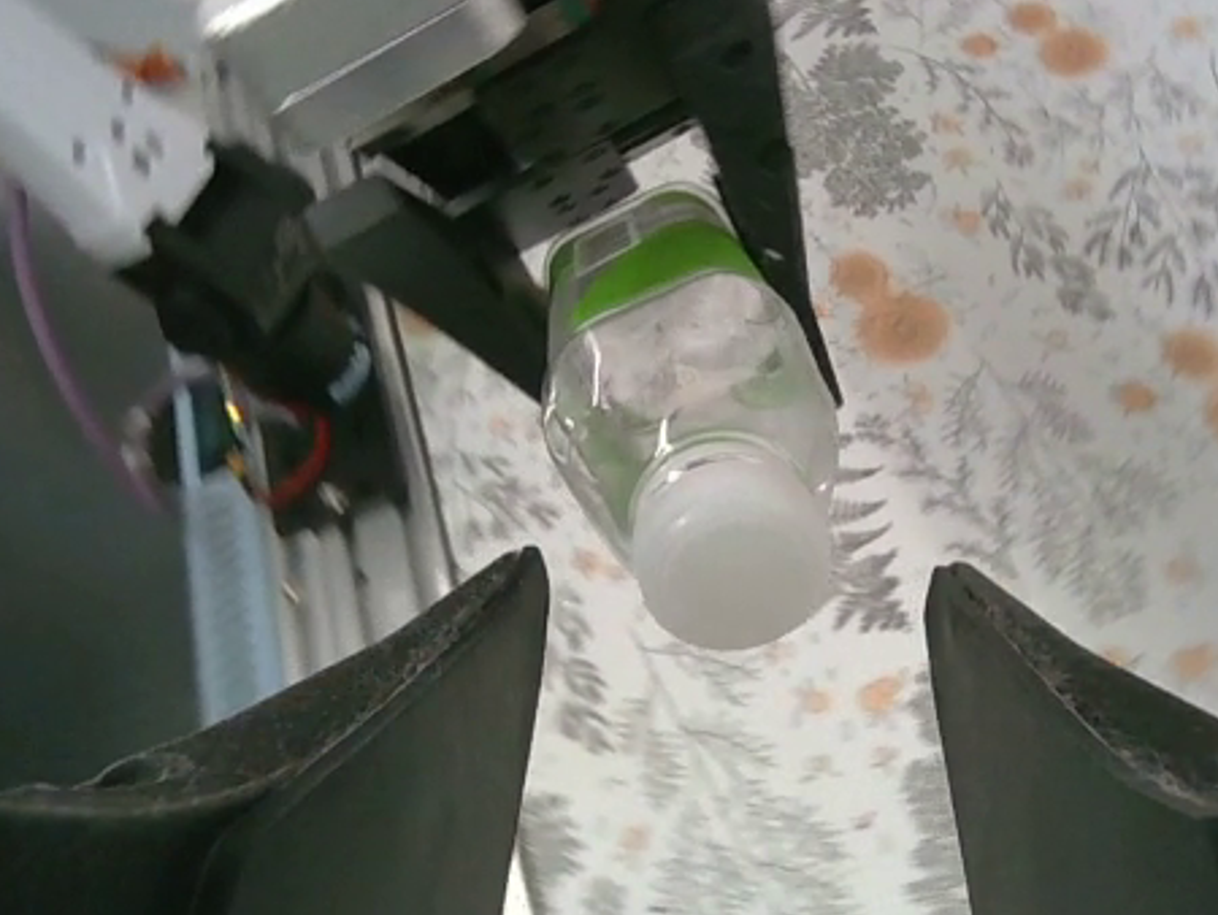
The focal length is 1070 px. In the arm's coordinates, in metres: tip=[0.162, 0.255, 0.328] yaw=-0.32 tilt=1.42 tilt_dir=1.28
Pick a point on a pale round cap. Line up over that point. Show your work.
Pale round cap: at (732, 537)
Spot straight below the gripper: (868, 911)
Error right in the image ≈ -0.004 m
Error up in the image ≈ 0.016 m
Image right, in the arm's axes = (cos(yaw), sin(yaw)) = (cos(-0.32), sin(-0.32)) = (0.949, -0.315)
Image up, in the arm's axes = (-sin(yaw), cos(yaw)) = (0.315, 0.949)
Move = error right * image right + error up * image up = -0.004 * (0.949, -0.315) + 0.016 * (0.315, 0.949) = (0.001, 0.016) m
Goal = tip + move = (0.162, 0.255) + (0.001, 0.016) = (0.163, 0.271) m
Length of the move = sqrt(0.001^2 + 0.016^2) = 0.016 m
Lined up to begin with (within 0.02 m)? 0.016 < 0.02, so yes
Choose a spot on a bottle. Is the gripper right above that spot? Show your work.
Bottle: at (691, 420)
Spot straight below the gripper: (868, 911)
Error right in the image ≈ -0.013 m
Error up in the image ≈ 0.044 m
Image right, in the arm's axes = (cos(yaw), sin(yaw)) = (cos(-0.32), sin(-0.32)) = (0.949, -0.315)
Image up, in the arm's axes = (-sin(yaw), cos(yaw)) = (0.315, 0.949)
Move = error right * image right + error up * image up = -0.013 * (0.949, -0.315) + 0.044 * (0.315, 0.949) = (0.002, 0.046) m
Goal = tip + move = (0.162, 0.255) + (0.002, 0.046) = (0.164, 0.301) m
Length of the move = sqrt(0.002^2 + 0.046^2) = 0.046 m
Lined up (within 0.02 m)? 0.046 >= 0.02, so no
